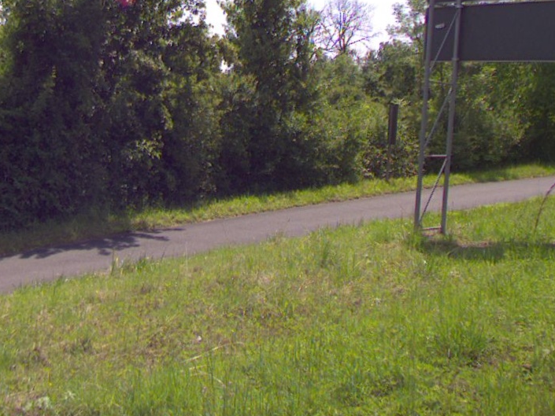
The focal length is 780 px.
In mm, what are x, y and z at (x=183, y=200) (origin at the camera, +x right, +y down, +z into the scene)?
(-1862, -118, 15659)

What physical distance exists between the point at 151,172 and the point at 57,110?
2413 mm

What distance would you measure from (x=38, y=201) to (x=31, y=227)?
61 cm

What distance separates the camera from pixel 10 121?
12980 millimetres

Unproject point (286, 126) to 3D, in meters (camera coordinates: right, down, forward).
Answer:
(0.16, -1.71, 17.48)

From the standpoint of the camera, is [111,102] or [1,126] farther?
[111,102]

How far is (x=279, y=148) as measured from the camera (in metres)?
17.9

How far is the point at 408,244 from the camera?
10.1 m

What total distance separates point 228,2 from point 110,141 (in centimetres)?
677

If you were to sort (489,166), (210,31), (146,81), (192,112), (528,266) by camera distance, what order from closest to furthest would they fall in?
1. (528,266)
2. (192,112)
3. (146,81)
4. (210,31)
5. (489,166)

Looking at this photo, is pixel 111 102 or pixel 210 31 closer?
pixel 111 102

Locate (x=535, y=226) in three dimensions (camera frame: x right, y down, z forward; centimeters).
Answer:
(326, 19, 1140)

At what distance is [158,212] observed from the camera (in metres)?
14.1

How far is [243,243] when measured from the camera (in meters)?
10.5

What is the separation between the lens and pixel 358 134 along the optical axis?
19.6 m

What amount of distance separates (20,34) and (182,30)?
424 centimetres

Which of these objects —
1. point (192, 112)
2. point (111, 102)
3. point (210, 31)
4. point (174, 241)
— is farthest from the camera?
point (210, 31)

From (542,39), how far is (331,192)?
705 cm

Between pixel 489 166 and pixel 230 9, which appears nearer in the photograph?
pixel 230 9

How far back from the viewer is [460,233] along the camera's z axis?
1095cm

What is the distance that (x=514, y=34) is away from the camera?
1105cm

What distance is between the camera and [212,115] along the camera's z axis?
1528 centimetres

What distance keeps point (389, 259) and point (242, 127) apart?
861 cm
